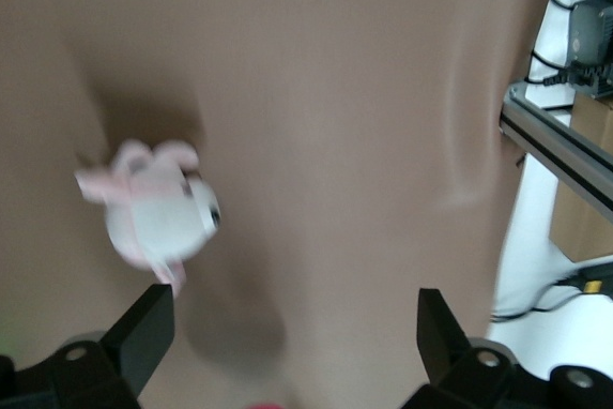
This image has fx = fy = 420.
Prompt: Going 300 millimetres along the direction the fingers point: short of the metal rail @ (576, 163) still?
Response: no

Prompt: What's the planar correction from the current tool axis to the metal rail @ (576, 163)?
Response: right by 261 millimetres; up by 34 millimetres

